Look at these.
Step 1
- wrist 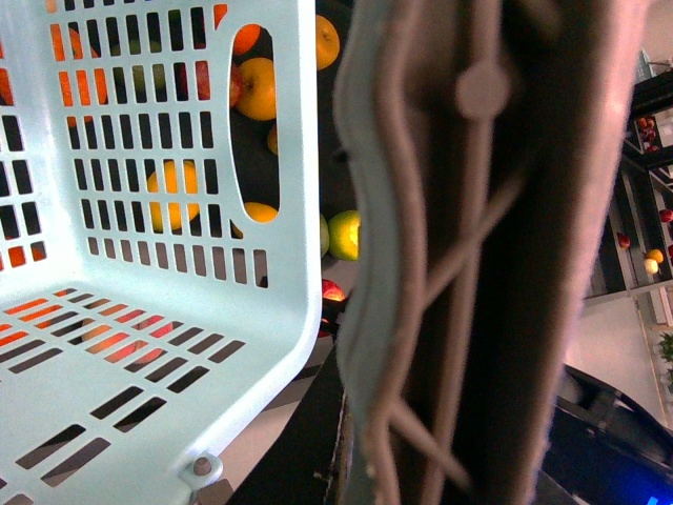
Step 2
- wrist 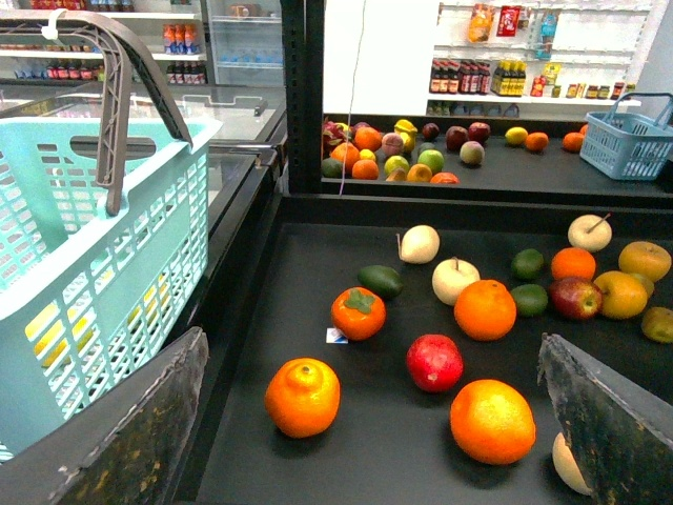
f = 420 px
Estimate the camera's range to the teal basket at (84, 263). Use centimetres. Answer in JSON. {"result_cm": 25.1}
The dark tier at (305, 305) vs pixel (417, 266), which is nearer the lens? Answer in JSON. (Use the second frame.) {"result": "dark tier at (305, 305)"}
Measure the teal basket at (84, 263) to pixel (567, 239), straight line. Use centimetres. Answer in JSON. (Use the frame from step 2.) {"result_cm": 102.8}
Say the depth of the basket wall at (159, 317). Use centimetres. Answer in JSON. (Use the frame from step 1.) {"result_cm": 27.0}
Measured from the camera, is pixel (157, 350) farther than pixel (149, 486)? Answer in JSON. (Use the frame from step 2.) {"result": true}
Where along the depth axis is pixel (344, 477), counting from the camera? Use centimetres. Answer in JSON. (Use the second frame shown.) {"result_cm": 48.9}
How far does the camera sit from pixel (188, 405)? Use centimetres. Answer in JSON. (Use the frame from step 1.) {"result_cm": 19.4}
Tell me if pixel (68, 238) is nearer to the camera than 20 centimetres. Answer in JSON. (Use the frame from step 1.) {"result": false}
